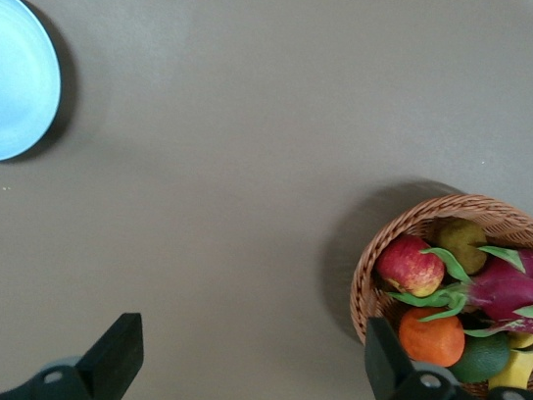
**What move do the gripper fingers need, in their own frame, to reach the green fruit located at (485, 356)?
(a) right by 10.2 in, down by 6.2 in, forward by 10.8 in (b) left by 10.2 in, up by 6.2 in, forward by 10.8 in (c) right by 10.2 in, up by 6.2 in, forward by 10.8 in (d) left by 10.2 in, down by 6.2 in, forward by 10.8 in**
a

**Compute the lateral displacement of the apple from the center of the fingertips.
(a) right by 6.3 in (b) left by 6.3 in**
a

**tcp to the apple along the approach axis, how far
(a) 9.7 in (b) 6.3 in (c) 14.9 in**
a

